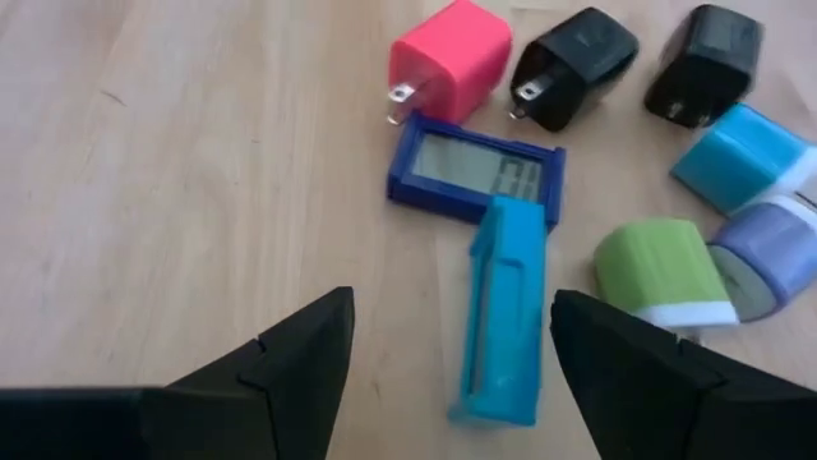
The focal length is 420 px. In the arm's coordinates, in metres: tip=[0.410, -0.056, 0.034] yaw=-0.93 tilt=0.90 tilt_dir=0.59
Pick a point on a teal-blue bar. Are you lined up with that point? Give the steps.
Teal-blue bar: pixel (503, 313)
Spot straight below the gripper: (436, 340)
Error right in the picture: about 0.014 m
Error up in the picture: about -0.003 m
Picture right, in the arm's axes = (cos(yaw), sin(yaw)) = (cos(-0.93), sin(-0.93)) = (0.598, -0.802)
Picture up, in the arm's axes = (-sin(yaw), cos(yaw)) = (0.802, 0.598)
Move = error right * picture right + error up * picture up = 0.014 * (0.598, -0.802) + (-0.003) * (0.802, 0.598) = (0.006, -0.013) m
Target = tip + move = (0.410, -0.056) + (0.006, -0.013) = (0.416, -0.069) m
Distance to move = sqrt(0.006^2 + (-0.013)^2) = 0.014 m
Lined up (within 0.02 m)? 0.014 < 0.02, so yes
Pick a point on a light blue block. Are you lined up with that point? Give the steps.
Light blue block: pixel (743, 156)
Spot straight below the gripper: (436, 340)
Error right in the picture: about 0.109 m
Error up in the picture: about 0.059 m
Picture right, in the arm's axes = (cos(yaw), sin(yaw)) = (cos(-0.93), sin(-0.93)) = (0.598, -0.802)
Picture up, in the arm's axes = (-sin(yaw), cos(yaw)) = (0.802, 0.598)
Move = error right * picture right + error up * picture up = 0.109 * (0.598, -0.802) + 0.059 * (0.802, 0.598) = (0.113, -0.052) m
Target = tip + move = (0.410, -0.056) + (0.113, -0.052) = (0.523, -0.108) m
Distance to move = sqrt(0.113^2 + (-0.052)^2) = 0.124 m
Lined up (within 0.02 m)? 0.124 >= 0.02, so no
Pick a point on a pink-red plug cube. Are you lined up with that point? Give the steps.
Pink-red plug cube: pixel (449, 58)
Spot straight below the gripper: (436, 340)
Error right in the picture: about 0.003 m
Error up in the picture: about 0.090 m
Picture right, in the arm's axes = (cos(yaw), sin(yaw)) = (cos(-0.93), sin(-0.93)) = (0.598, -0.802)
Picture up, in the arm's axes = (-sin(yaw), cos(yaw)) = (0.802, 0.598)
Move = error right * picture right + error up * picture up = 0.003 * (0.598, -0.802) + 0.090 * (0.802, 0.598) = (0.074, 0.051) m
Target = tip + move = (0.410, -0.056) + (0.074, 0.051) = (0.484, -0.005) m
Distance to move = sqrt(0.074^2 + 0.051^2) = 0.090 m
Lined up (within 0.02 m)? 0.090 >= 0.02, so no
